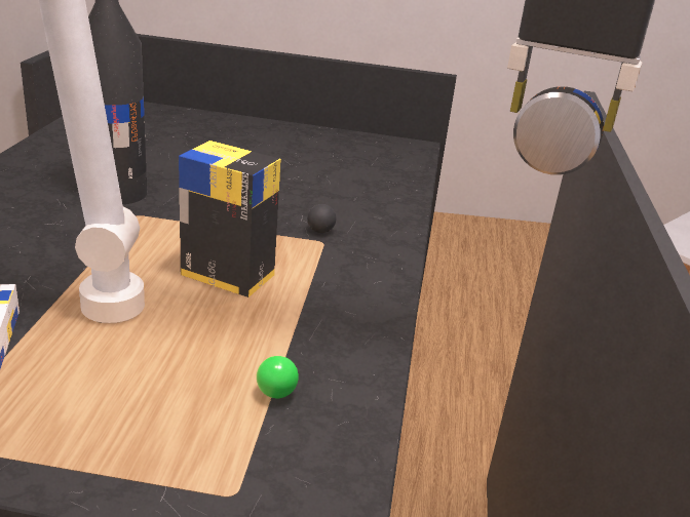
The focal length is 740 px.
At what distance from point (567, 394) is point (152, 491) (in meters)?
0.742

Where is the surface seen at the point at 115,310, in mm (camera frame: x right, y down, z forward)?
(-259, 58, 834)

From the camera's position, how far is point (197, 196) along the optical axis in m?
0.888

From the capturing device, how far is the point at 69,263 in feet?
3.134

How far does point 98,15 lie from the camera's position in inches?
39.53

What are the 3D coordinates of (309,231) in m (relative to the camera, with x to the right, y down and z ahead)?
(-0.053, -0.040, 1.099)

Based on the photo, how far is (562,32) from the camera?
2.304 feet

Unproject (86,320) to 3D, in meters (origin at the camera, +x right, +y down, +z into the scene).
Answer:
(-0.296, 0.071, 0.846)

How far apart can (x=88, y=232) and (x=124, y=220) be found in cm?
4.5

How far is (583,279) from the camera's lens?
1184 millimetres

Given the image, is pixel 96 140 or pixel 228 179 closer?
pixel 96 140

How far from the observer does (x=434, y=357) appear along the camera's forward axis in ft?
7.746

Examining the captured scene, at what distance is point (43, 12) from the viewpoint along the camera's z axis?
69.6 cm

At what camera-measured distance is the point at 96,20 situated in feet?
3.296

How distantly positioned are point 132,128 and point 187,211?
0.245m

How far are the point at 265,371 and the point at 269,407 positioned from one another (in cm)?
3.8

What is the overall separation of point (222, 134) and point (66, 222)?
44.7cm

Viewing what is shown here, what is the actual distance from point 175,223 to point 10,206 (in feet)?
0.793

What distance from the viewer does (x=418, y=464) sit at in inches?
76.24
